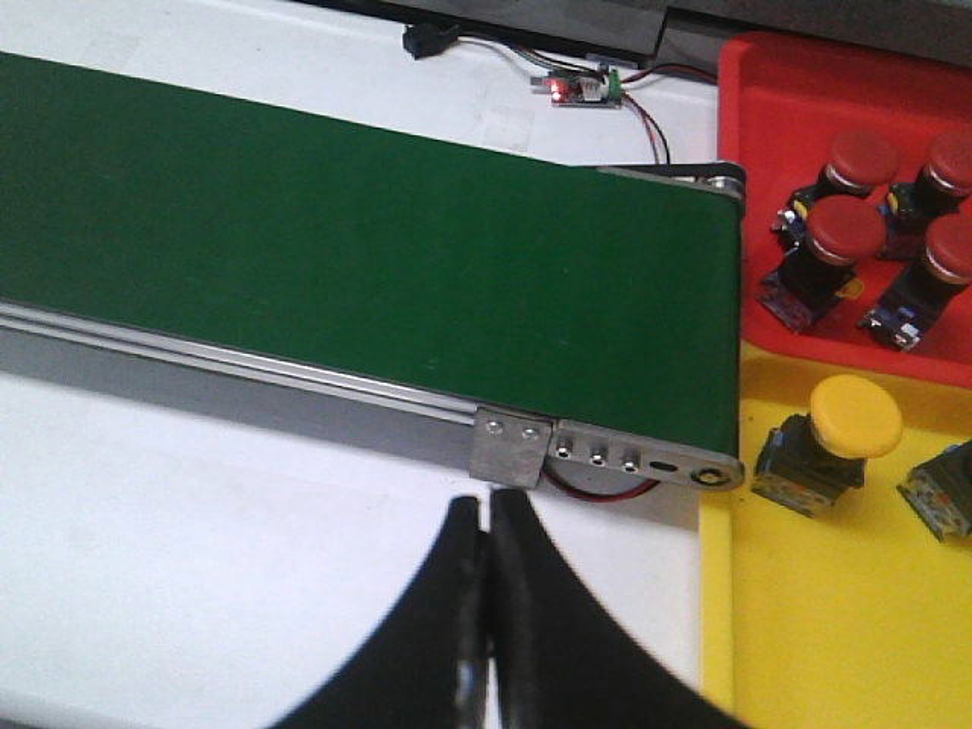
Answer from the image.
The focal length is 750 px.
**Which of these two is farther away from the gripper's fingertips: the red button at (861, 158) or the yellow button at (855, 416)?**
the red button

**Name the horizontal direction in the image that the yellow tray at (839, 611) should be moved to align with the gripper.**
left

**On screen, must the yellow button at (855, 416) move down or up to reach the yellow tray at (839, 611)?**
down

